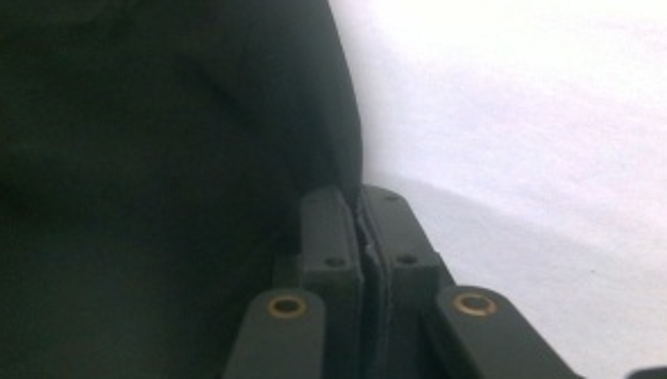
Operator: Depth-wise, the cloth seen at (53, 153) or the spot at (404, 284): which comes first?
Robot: The spot at (404, 284)
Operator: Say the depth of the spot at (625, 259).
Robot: Approximately 0.111 metres
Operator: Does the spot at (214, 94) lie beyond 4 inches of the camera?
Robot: Yes
